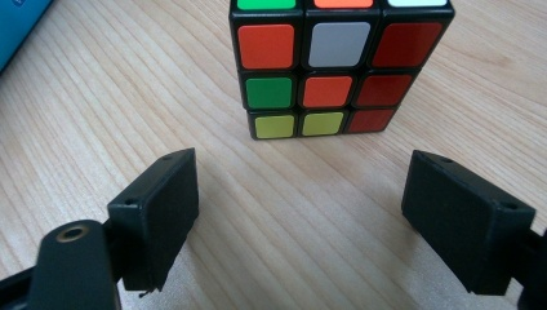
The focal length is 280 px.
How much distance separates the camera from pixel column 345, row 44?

Roughly 2.7 inches from the viewpoint.

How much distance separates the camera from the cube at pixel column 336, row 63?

Roughly 3.0 inches from the viewpoint.

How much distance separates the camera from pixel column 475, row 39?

Roughly 5.7 inches from the viewpoint.

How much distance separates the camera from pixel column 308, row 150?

Roughly 4.5 inches from the viewpoint.

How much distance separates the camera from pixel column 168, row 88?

Roughly 5.1 inches from the viewpoint.

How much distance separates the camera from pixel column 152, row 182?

Roughly 2.5 inches from the viewpoint.

